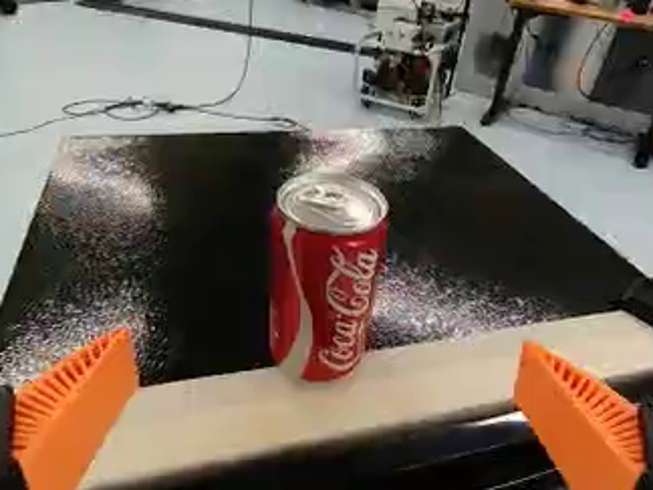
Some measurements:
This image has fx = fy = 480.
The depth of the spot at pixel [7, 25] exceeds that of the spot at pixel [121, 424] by 3.42 m.
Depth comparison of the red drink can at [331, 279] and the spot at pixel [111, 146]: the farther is the spot at pixel [111, 146].
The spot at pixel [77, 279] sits 0.35 m from the camera.
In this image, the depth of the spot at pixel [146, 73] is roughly 3.03 m.
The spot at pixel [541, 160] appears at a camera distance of 2.66 m.
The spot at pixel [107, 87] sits 2.79 m from the camera.
